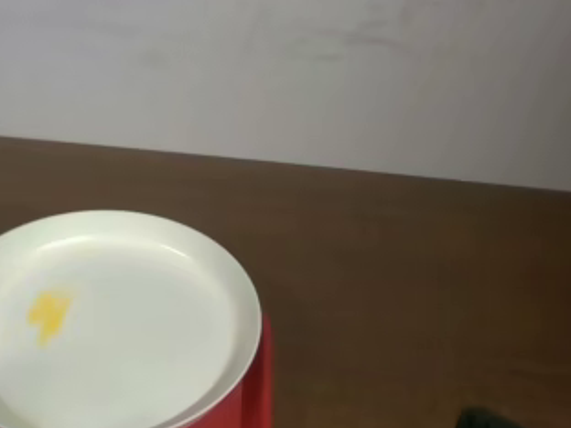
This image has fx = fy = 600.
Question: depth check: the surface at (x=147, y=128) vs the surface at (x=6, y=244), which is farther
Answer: the surface at (x=147, y=128)

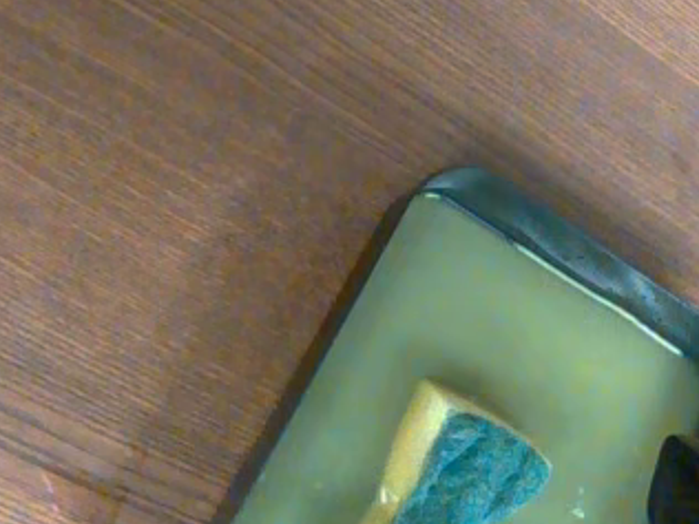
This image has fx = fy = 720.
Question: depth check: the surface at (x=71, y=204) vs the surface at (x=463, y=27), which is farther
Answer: the surface at (x=463, y=27)

